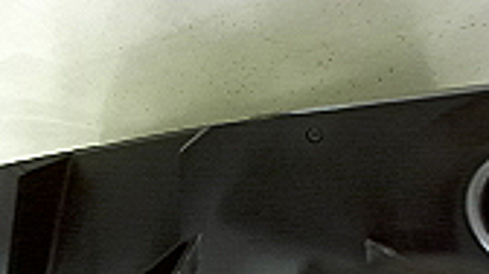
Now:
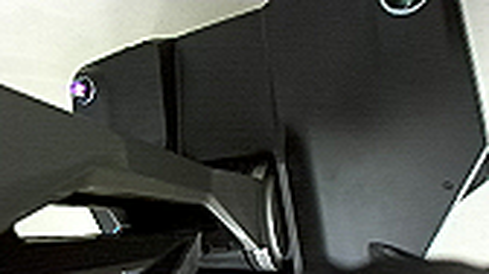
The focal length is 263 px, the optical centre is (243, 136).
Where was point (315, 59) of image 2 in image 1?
out of view
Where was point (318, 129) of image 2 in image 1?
out of view
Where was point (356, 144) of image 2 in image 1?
out of view
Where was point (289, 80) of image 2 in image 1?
out of view
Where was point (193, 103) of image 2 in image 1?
out of view
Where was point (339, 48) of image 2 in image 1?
out of view
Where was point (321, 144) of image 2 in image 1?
out of view
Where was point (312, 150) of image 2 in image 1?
out of view
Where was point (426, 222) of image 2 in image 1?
out of view
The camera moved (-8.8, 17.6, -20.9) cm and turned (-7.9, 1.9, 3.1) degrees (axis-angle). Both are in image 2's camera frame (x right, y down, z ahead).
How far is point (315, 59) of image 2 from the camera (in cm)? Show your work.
In image 1: out of view, so can't triangulate
Depth by eye ≈ 36.1 cm
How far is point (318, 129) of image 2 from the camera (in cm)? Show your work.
In image 1: out of view, so can't triangulate
Depth by eye ≈ 35.6 cm
